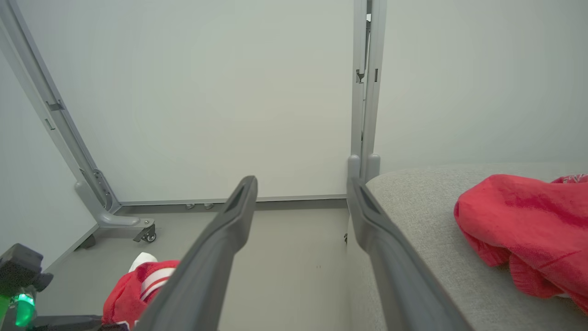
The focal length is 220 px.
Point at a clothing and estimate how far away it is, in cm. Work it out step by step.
Location: (521, 215)
Endpoints: (520, 177), (520, 290)
Apparent span = 290 − 177 = 113 px
Real span ≈ 10.3 cm
Distance = focal length × real span ÷ apparent span = 220 × 10.3 ÷ 113 = 20.1 cm
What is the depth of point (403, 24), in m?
0.558
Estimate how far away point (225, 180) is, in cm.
81.5
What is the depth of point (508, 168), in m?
0.381
